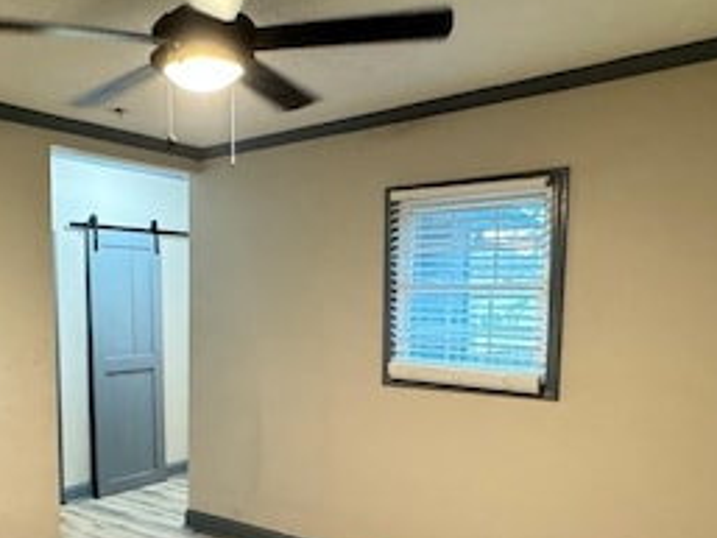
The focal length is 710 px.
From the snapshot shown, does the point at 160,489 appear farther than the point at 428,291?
Yes

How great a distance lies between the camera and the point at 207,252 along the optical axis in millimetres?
4232

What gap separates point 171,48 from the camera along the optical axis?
1878 millimetres

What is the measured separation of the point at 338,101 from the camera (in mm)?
3477

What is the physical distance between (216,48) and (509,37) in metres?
1.31

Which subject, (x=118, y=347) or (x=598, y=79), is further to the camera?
(x=118, y=347)

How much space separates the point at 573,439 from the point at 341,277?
4.43 ft

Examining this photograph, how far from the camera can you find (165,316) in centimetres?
554

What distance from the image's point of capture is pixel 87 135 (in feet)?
11.7

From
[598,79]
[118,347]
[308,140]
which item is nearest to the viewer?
[598,79]

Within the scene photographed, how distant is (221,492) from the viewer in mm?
4132

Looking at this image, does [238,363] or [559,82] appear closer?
[559,82]

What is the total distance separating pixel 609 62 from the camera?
316cm

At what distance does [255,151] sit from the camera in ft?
13.4

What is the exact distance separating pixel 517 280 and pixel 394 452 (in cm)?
102

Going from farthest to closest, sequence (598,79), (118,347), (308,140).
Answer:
(118,347) > (308,140) > (598,79)

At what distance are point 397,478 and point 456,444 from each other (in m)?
0.37

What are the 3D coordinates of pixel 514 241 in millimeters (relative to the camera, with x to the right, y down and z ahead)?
(633, -90, 3372)

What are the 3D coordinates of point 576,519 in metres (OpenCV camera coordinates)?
(0.88, 1.07, 3.11)

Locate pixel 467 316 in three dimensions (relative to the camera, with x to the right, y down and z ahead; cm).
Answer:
(46, 24, 346)

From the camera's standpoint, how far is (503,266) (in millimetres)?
3387

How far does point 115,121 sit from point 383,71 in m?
1.39

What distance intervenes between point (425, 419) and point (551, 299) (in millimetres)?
799
